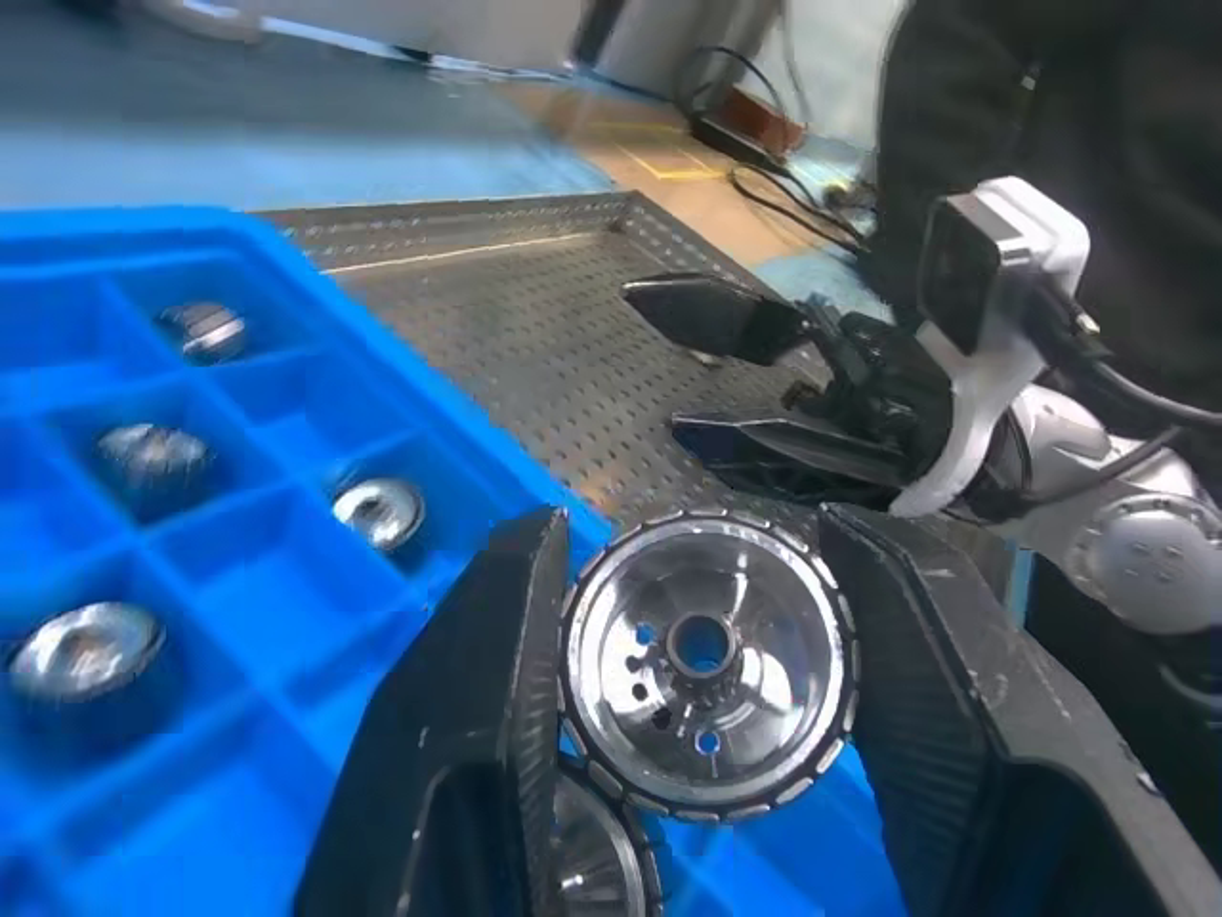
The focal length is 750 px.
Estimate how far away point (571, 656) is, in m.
0.093
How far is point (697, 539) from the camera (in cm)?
9.7
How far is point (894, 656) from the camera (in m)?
0.078
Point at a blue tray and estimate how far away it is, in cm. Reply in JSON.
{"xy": [251, 610], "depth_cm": 23.1}
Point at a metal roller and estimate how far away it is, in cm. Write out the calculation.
Pixel: (705, 661)
Edges: (710, 511), (710, 820)
Apparent size = 820 − 511 = 309 px
Actual size ≈ 3.7 cm
Distance from the camera = focal length × actual size / apparent size = 750 × 3.7 / 309 = 9.0 cm
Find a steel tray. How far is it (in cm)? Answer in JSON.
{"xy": [516, 325], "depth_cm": 45.3}
